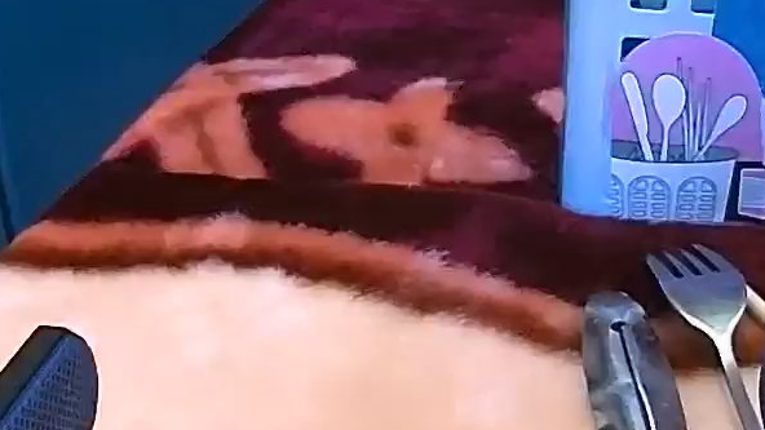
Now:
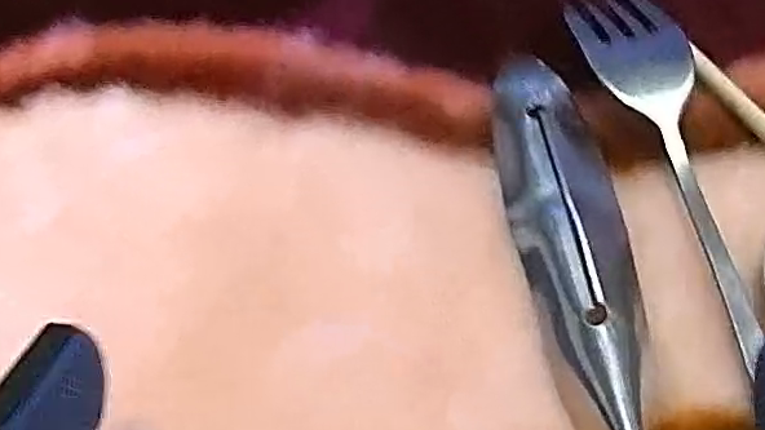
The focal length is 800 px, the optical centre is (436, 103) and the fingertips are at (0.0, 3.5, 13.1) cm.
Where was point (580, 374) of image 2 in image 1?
out of view
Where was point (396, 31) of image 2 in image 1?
[509, 260]
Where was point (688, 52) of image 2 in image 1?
[743, 289]
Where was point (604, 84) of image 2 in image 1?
[674, 308]
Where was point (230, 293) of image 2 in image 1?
out of view
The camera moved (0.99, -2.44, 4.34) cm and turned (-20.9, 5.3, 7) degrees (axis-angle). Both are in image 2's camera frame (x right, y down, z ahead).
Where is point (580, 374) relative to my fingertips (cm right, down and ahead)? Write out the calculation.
Match in image 1: out of view, so can't triangulate
Depth by eye ~ 12.9 cm
Right of the camera ~ 2.4 cm
Down from the camera ~ 4.6 cm
From the fingertips = (right, down, depth) - fingertips = (2.4, 4.6, 12.9) - (0.0, 3.5, 13.1) = (2.4, 1.1, -0.2) cm
If I closed now, would that point be between the fingertips? maybe
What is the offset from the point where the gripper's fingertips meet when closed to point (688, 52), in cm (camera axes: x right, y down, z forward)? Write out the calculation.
Match in image 1: (743, 289)
Lens distortion: too large to triangulate
Depth by eye ~ 17.1 cm
Right of the camera ~ 5.6 cm
Down from the camera ~ -1.1 cm
From the fingertips = (right, down, depth) - fingertips = (5.6, -1.1, 17.1) - (0.0, 3.5, 13.1) = (5.6, -4.6, 4.0) cm
If I closed now, would that point be between the fingertips? no
